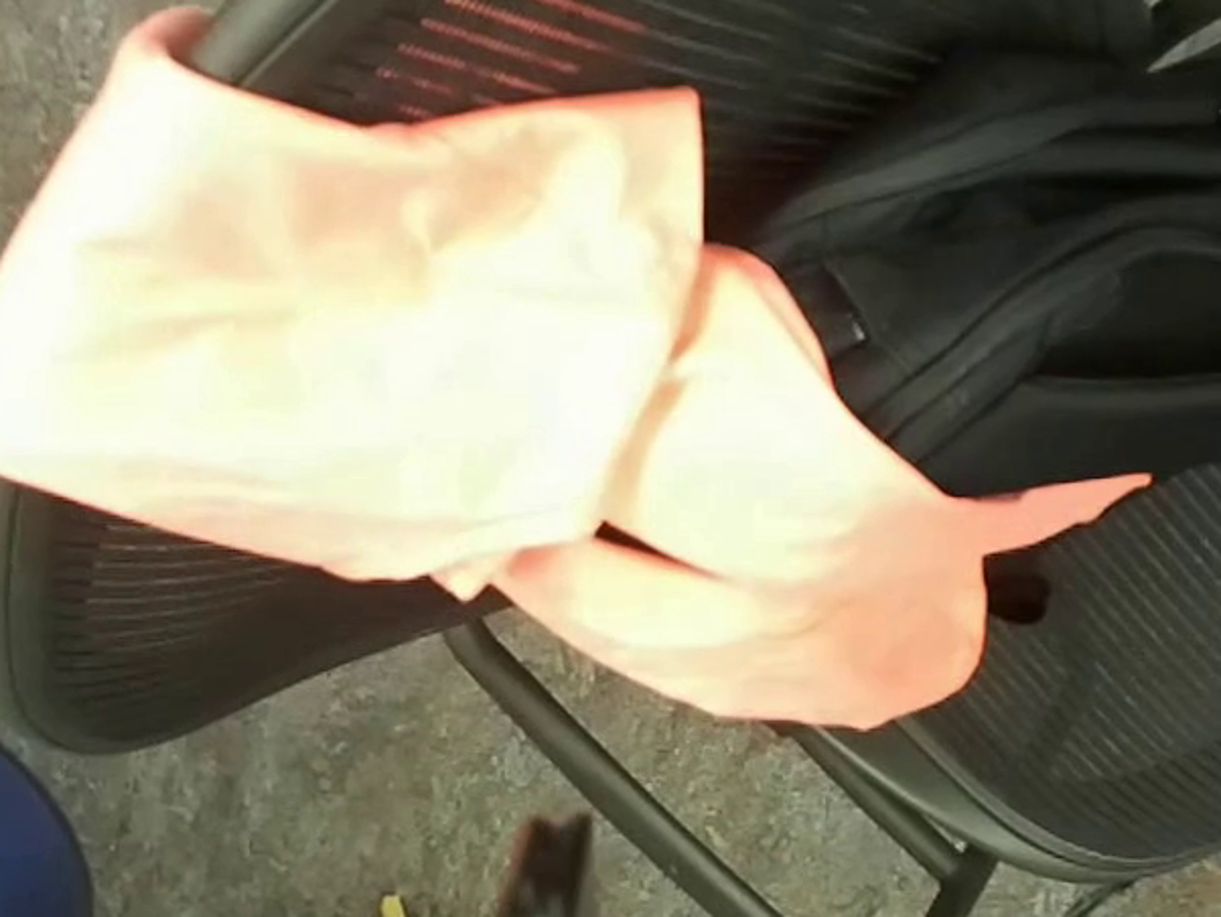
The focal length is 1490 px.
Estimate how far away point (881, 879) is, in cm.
175.9
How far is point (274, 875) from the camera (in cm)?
220.8
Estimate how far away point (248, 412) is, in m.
0.455
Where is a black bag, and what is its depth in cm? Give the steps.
Position in the image: (1126, 264)
Edges: (1117, 64), (1164, 473)
Span in the image = √((1164 - 1117)² + (473 - 64)²) = 412 px
Physical span ≈ 14.8 cm
Depth = focal length · physical span / span in the image = 1490 · 14.8 / 412 = 53.5 cm
